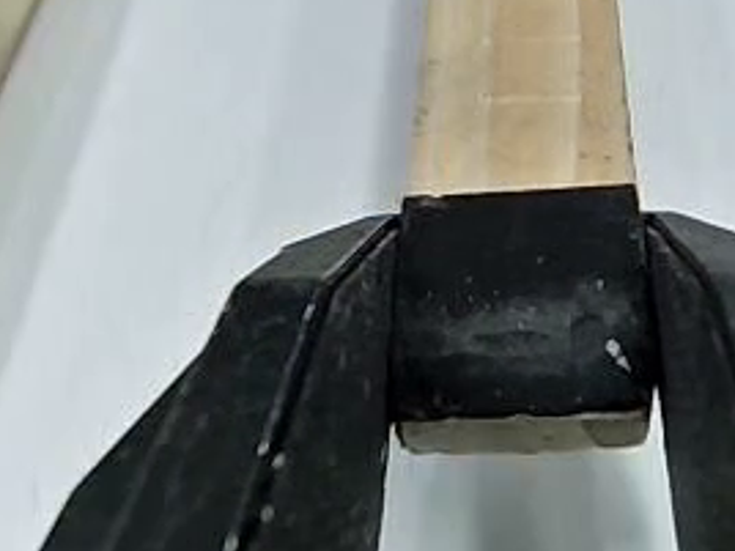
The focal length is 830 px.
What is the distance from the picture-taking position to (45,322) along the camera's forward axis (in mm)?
136

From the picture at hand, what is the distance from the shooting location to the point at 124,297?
13.7 cm

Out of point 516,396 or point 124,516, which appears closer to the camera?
point 124,516

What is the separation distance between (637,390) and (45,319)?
9.1cm

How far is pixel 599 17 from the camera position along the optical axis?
110 millimetres

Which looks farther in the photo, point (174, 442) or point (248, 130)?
point (248, 130)

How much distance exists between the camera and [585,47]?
107 millimetres

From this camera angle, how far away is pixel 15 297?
0.14m

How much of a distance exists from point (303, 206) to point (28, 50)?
6.9 centimetres

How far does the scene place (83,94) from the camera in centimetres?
16.3

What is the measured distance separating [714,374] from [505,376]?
0.03 meters

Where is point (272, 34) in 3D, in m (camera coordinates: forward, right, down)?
(0.165, -0.018, -0.047)

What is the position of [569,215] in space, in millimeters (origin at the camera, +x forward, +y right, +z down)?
(94, 23, -7)

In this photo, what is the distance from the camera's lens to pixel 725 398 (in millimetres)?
63

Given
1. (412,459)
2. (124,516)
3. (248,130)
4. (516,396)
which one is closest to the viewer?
(124,516)

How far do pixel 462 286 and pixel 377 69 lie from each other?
0.246ft

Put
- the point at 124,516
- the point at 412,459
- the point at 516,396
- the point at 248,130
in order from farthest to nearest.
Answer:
the point at 248,130
the point at 412,459
the point at 516,396
the point at 124,516

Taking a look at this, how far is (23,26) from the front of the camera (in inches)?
6.88

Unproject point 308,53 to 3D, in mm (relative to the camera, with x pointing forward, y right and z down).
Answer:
(161, -11, -43)

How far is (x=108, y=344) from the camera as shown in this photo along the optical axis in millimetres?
133

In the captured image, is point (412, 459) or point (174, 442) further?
point (412, 459)
